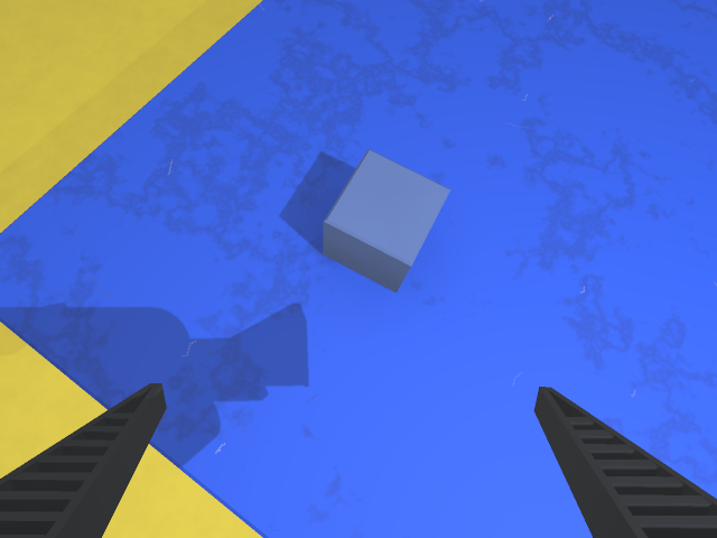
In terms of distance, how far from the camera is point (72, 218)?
0.847ft

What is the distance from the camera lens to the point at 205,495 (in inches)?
40.60

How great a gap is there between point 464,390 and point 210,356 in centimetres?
13.5

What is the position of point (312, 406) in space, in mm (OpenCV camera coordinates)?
(-24, 71, 235)

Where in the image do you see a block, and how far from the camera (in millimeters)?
[382, 220], 221 millimeters

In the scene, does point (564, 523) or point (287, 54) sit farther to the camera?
point (287, 54)

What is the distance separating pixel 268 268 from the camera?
0.258m

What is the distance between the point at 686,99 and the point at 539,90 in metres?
0.107

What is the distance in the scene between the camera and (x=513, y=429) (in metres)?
0.239

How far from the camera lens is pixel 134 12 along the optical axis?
4.802 feet

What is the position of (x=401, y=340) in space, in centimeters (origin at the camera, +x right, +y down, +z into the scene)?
(2.4, 3.9, 25.0)

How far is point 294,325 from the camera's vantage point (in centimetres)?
24.8

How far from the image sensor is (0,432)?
104.0 centimetres

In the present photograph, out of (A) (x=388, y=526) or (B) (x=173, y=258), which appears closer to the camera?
(A) (x=388, y=526)

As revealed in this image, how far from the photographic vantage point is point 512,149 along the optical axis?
297 mm

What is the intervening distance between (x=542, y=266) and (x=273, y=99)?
198mm

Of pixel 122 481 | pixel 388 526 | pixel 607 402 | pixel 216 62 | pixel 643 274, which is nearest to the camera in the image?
pixel 122 481

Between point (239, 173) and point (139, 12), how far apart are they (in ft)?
5.073
